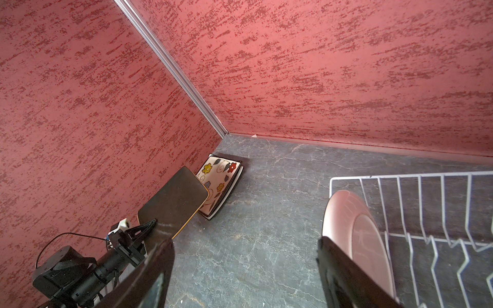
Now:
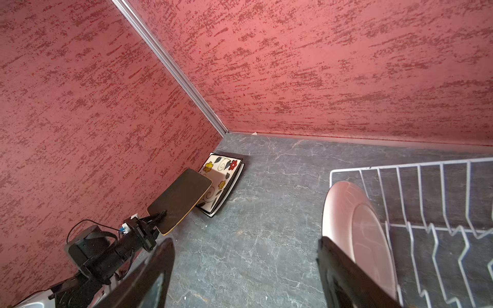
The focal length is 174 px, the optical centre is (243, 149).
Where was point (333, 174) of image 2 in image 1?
[333, 181]
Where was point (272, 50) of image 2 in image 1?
[273, 55]
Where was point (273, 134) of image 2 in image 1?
[273, 137]
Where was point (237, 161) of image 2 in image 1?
[236, 163]
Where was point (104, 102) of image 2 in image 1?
[103, 101]
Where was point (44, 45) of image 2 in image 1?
[43, 42]
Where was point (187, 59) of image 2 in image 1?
[188, 59]
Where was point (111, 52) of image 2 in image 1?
[111, 51]
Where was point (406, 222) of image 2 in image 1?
[405, 233]
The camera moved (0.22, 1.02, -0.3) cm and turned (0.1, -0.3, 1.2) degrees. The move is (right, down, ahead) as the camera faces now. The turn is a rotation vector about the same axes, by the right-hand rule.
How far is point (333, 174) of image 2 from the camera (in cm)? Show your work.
Same point in image 1: (333, 181)
Lens distortion: small
With the camera's turn undone = (333, 181) rotated by (-0.1, 0.3, -1.2) degrees = (335, 179)
Shift in y = 179 - 174 = 5 px, too small to triangulate
Estimated depth: about 46.0 cm
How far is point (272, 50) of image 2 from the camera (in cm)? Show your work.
Same point in image 1: (273, 55)
Lens distortion: small, but non-square pixels can throw off triangulation
Estimated depth: about 43.7 cm
